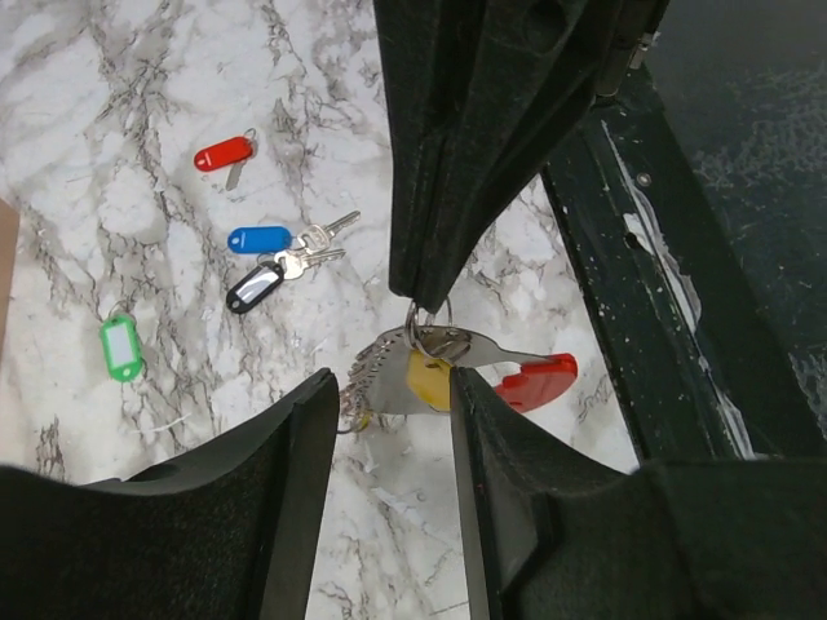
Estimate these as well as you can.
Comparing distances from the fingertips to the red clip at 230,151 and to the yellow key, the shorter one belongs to the yellow key.
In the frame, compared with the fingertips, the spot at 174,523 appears lower.
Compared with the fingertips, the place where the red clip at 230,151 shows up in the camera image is higher.
